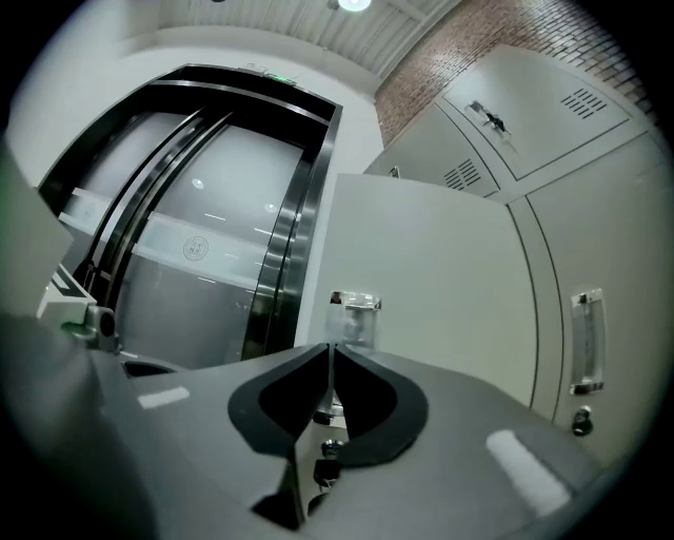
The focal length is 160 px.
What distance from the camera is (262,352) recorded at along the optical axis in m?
0.636

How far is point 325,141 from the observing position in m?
0.920

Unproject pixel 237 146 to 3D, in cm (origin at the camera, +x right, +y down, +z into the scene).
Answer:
(-70.2, -85.9, 85.4)

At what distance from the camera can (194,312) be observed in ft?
1.814

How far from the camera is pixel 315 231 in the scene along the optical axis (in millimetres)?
699

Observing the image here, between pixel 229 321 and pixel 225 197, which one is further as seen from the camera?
pixel 225 197

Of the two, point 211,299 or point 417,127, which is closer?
point 417,127

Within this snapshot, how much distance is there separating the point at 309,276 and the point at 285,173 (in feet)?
2.618

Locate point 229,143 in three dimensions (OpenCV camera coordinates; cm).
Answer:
(-76.3, -87.5, 82.9)

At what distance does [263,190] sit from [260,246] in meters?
0.373

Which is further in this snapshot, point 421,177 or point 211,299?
point 211,299

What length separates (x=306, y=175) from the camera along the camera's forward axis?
3.400 feet

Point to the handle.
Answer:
(354,314)

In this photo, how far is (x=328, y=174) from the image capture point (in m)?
0.844

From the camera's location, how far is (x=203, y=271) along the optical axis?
61.7cm

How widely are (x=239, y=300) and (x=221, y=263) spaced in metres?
0.199

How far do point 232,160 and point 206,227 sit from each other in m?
0.512

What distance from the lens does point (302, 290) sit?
59.7 cm
